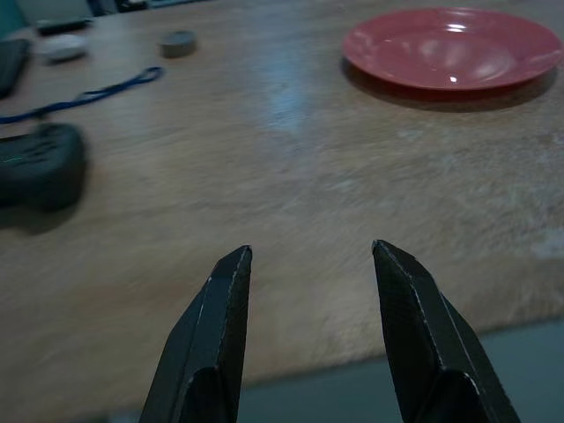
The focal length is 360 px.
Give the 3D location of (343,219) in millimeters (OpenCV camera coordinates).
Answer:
(39, 6, 239)

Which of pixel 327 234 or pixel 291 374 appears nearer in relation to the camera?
pixel 291 374

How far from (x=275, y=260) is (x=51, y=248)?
0.514ft

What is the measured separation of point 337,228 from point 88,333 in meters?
0.16

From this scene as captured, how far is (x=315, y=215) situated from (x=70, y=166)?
0.617 feet

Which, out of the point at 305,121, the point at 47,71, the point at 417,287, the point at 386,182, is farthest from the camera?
the point at 47,71

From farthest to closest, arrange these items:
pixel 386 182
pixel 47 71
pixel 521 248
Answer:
pixel 47 71
pixel 386 182
pixel 521 248

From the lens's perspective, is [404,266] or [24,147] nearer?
[404,266]

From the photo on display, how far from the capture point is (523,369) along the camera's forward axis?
0.17 m

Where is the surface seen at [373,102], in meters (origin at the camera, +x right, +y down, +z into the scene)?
(0.084, -0.103, 0.343)

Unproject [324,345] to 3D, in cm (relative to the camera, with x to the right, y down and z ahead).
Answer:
(2.0, 6.8, 18.0)

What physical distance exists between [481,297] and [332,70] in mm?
298

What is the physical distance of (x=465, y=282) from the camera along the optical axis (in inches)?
7.83

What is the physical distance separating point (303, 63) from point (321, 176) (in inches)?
8.30

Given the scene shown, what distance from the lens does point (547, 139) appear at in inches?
10.98

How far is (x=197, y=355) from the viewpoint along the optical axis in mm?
66

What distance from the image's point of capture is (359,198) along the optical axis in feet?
0.83

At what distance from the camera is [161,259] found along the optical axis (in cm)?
23.0

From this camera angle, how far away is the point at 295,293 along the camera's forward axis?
0.20 metres

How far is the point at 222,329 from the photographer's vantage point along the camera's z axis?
71mm

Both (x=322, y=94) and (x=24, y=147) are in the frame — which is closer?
(x=24, y=147)

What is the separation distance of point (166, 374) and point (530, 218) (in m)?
0.24

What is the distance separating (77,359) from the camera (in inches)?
7.33
